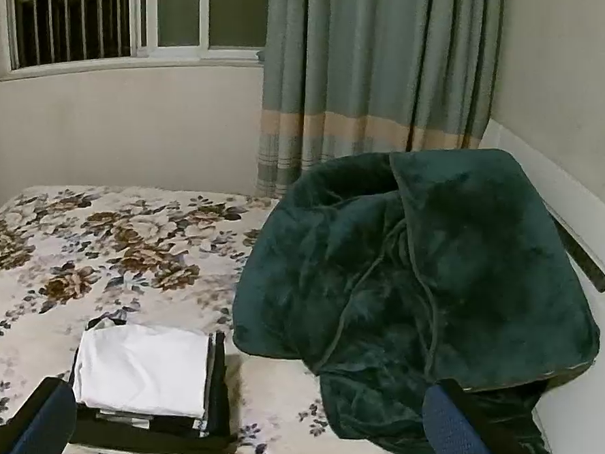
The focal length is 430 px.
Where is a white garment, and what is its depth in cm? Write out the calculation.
Location: (132, 368)
Opposite edges: (75, 365), (206, 374)
Apparent size = sqrt((206 - 75)^2 + (374 - 365)^2) = 131 px
Physical size ≈ 23.9 cm
Distance = focal length * physical size / apparent size = 430 * 23.9 / 131 = 78.5 cm
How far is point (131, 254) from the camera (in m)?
1.212
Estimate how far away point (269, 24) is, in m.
1.353
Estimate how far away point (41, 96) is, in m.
1.613
